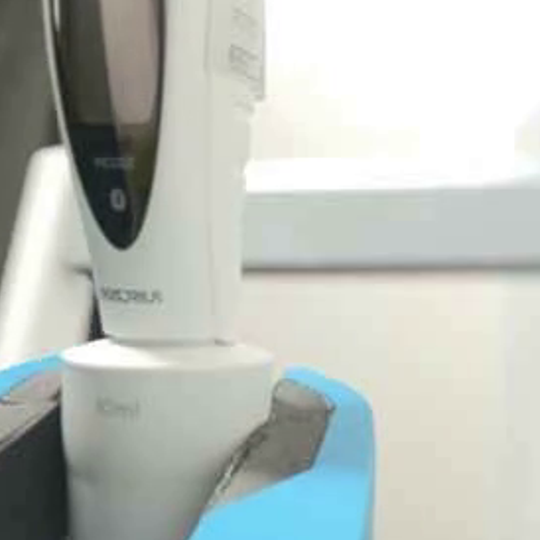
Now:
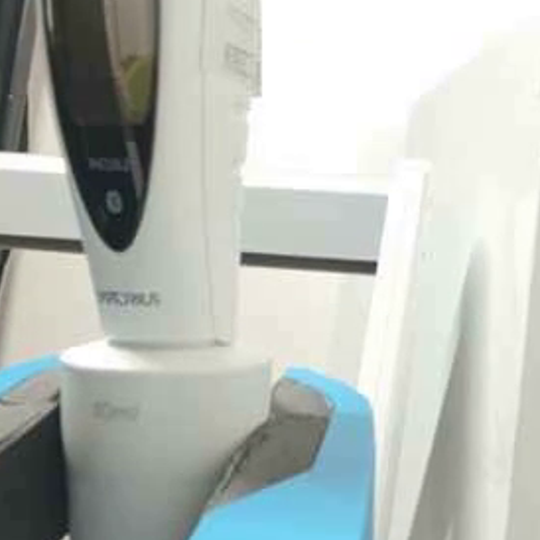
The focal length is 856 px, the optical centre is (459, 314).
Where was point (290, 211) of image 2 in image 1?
[485, 205]
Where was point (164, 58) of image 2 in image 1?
moved
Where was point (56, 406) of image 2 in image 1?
on the gripper
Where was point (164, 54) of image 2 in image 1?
moved
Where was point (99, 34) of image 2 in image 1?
moved
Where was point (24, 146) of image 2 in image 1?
hidden
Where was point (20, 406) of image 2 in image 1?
on the gripper
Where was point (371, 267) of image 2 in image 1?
out of view
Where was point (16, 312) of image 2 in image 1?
hidden
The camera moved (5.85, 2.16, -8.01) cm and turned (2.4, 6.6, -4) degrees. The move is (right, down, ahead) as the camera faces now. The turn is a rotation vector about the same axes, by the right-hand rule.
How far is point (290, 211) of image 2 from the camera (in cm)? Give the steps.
In image 1: (485, 205)
Lens distortion: small
With the camera's turn undone = (485, 205) rotated by (-2.4, -6.6, 4) degrees = (393, 240)
Parallax in x = 393 - 290 = 103 px
Pixels from centre = 393 - 459 = -66 px
Depth = (focal length · move right - pixels from centre · move ahead) / parallax = (856 · 5.85 - (-66) · (-8.01)) / 103 = (5007.6 - 528.66) / 103 = 4478.94 / 103 = 43.5 cm
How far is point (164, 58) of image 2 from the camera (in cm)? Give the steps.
In image 1: it moved, so can't triangulate
Estimated depth ≈ 10.1 cm
